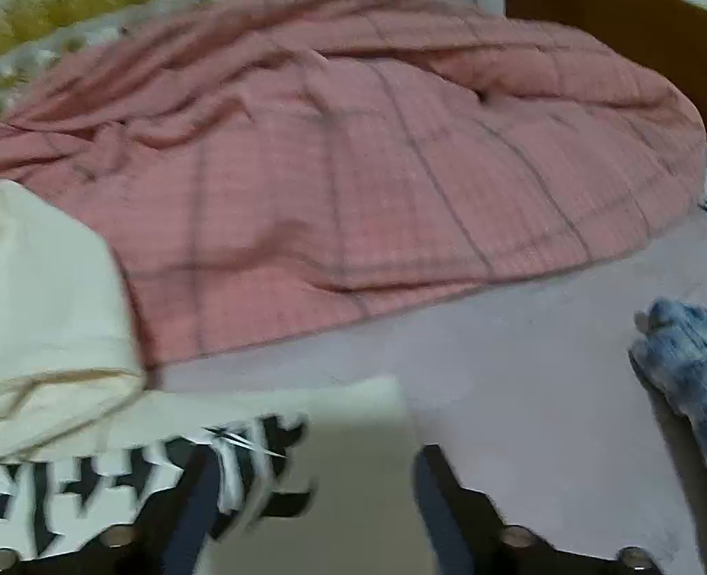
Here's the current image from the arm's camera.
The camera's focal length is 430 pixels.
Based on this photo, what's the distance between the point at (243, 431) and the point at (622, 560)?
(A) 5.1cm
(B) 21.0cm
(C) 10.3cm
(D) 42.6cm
B
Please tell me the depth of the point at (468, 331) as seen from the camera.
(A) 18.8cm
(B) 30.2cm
B
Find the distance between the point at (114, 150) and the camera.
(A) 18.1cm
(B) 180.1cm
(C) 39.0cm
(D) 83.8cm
C
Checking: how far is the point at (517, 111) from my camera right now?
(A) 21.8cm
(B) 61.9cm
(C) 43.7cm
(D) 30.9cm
C
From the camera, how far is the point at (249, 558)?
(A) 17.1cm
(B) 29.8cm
A
